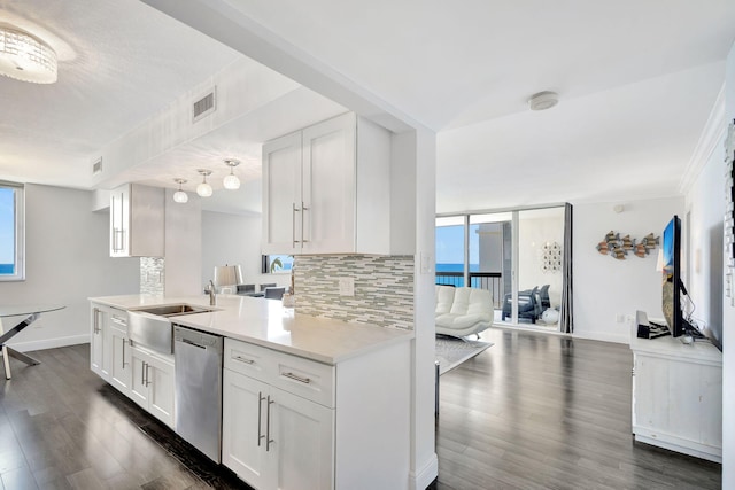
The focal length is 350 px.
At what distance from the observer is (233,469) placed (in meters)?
2.02

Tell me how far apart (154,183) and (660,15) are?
4.14 metres

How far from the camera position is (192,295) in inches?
165

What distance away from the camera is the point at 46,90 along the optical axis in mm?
2287

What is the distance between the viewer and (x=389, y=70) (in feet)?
4.94

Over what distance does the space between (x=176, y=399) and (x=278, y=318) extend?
865 mm

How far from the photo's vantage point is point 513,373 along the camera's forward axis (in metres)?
4.01

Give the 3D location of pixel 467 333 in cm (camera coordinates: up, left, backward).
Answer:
(-133, -151, -530)

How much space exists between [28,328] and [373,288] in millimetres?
5494

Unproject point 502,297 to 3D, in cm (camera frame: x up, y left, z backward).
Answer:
(-107, -274, -717)

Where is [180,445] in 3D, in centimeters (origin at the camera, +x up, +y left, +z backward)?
(-139, 129, -245)

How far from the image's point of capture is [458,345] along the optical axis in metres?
5.17

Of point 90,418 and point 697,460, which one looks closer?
point 697,460

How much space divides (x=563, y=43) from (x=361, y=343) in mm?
1529

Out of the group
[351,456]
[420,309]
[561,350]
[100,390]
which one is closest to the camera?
[351,456]

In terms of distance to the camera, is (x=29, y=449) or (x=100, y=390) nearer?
(x=29, y=449)

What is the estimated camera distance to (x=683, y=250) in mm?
4688

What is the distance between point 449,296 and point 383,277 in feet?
13.6

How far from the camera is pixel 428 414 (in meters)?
2.12

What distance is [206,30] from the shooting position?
1.16m

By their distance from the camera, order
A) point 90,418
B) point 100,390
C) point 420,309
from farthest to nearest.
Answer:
point 100,390
point 90,418
point 420,309

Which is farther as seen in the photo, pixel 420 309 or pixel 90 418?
pixel 90 418

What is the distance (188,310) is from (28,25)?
247 centimetres
